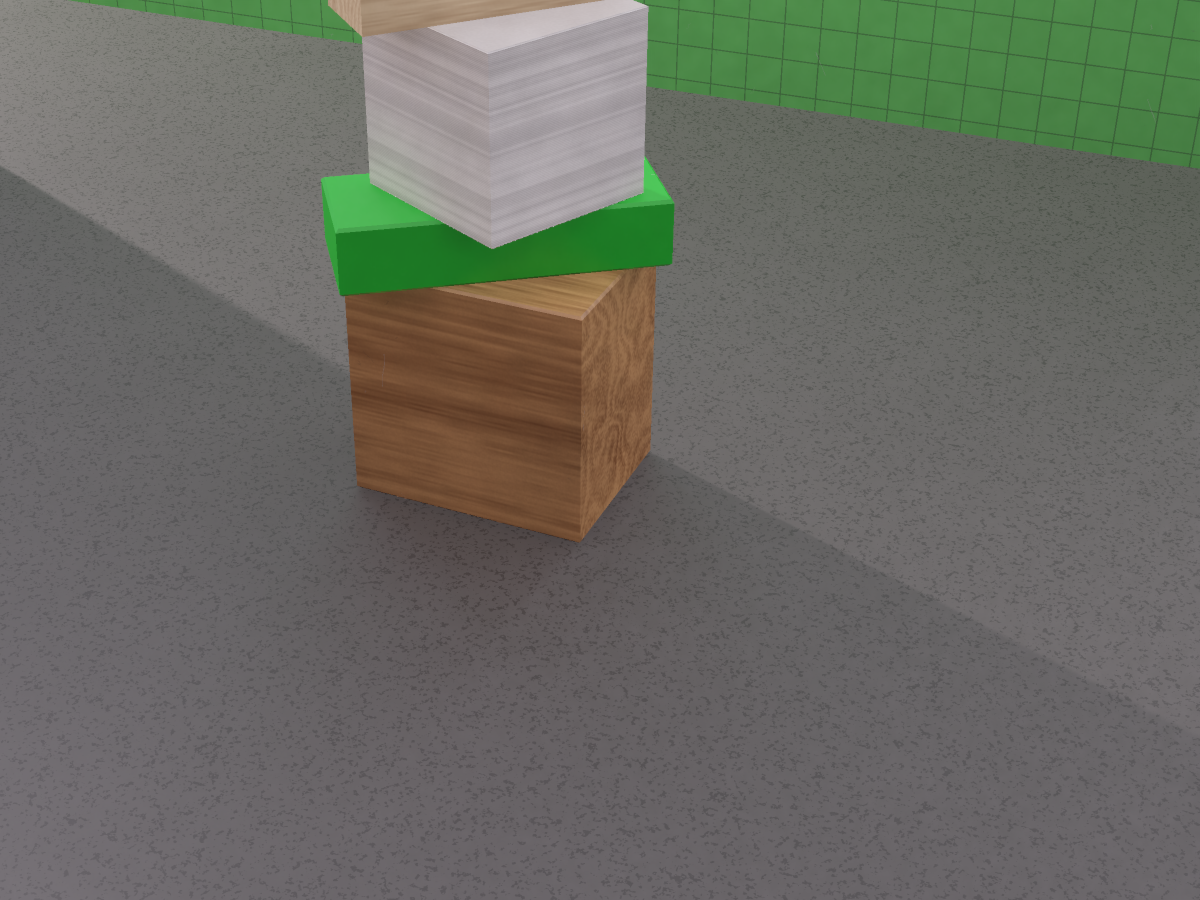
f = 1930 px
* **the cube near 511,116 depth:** 55.8 centimetres
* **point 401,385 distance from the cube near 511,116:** 11.1 centimetres
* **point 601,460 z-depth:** 63.4 centimetres
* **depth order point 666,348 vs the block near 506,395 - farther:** point 666,348
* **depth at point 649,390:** 66.5 centimetres
